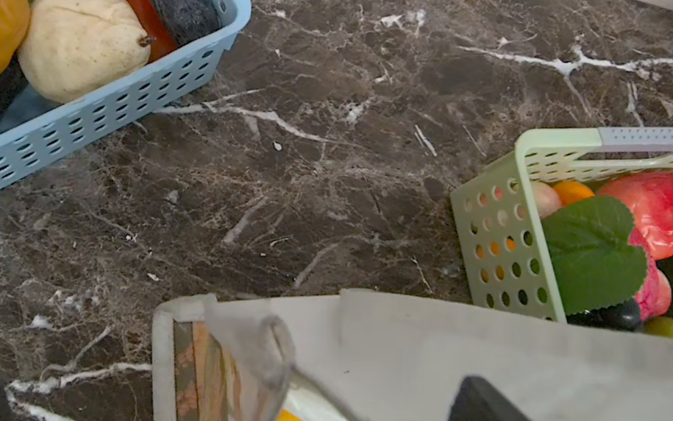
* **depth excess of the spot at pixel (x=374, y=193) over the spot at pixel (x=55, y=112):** 15.7 cm.
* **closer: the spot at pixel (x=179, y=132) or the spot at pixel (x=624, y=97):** The spot at pixel (x=179, y=132).
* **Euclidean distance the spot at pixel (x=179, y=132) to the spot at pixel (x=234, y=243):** 8.1 cm.
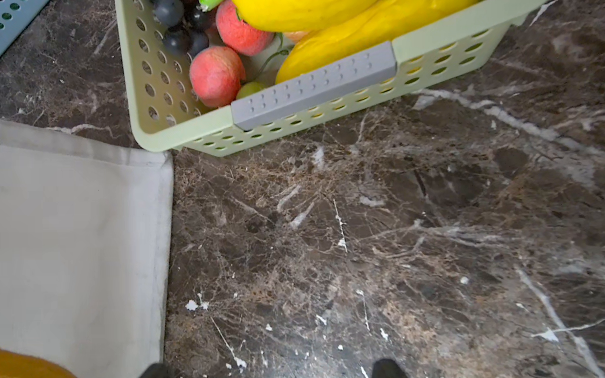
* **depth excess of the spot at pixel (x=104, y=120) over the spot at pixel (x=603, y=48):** 10.3 cm.
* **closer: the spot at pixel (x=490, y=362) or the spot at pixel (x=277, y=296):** The spot at pixel (x=490, y=362).
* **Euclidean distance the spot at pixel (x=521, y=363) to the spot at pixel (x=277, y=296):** 14.5 cm.
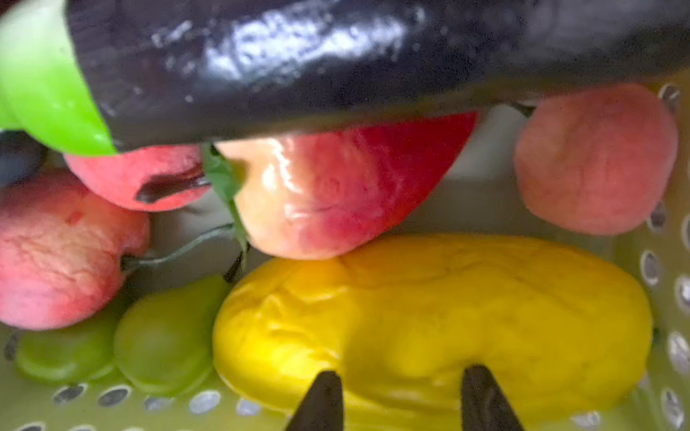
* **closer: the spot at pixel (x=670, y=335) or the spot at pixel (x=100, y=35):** The spot at pixel (x=100, y=35).
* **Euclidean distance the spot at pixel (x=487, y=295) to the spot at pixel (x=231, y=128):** 7.8 cm.
